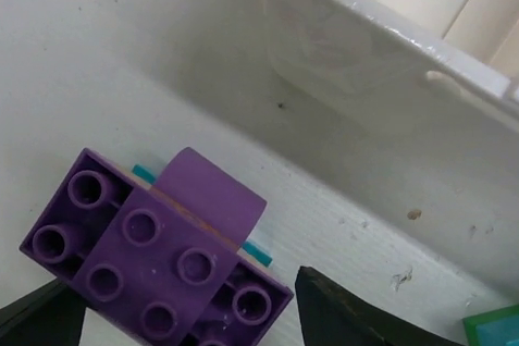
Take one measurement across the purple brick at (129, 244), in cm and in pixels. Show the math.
True size ≈ 6.4 cm
Opposite edges: (56, 193), (261, 336)
Size in the image = √((261 − 56)² + (336 − 193)²) = 250 px
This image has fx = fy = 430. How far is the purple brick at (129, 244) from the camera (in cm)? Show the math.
Depth = focal length × true size / size in the image = 430 × 6.4 / 250 = 11.0 cm
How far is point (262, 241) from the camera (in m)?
0.181
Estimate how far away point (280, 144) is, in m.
0.178
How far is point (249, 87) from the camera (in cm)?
17.7
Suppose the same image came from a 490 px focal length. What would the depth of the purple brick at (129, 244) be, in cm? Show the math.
Depth = focal length × true size / size in the image = 490 × 6.4 / 250 = 12.5 cm
